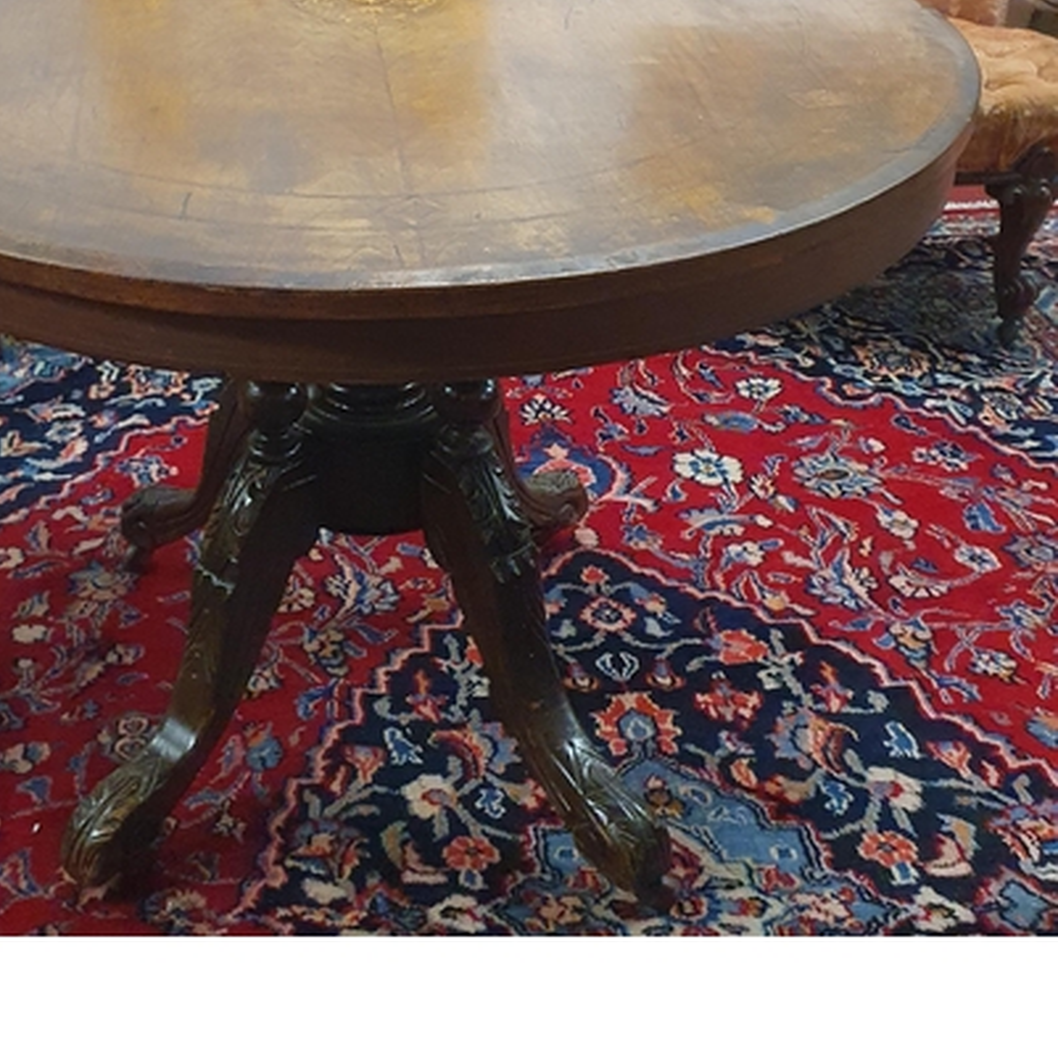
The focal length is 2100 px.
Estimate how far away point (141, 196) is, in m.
1.606
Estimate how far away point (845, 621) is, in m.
2.346
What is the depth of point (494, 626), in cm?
202.1
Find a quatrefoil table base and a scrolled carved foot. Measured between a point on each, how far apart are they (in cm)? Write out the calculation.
Quatrefoil table base: at (365, 492), depth: about 205.9 cm
Scrolled carved foot: at (518, 637), depth: about 202.0 cm
Offset across the image: about 20.2 cm
Depth offset = 205.9 - 202.0 = 3.9 cm
Straight-line distance = sqrt(offset across the image^2 + depth offset^2) = sqrt(20.2^2 + 3.9^2) = 20.6 cm
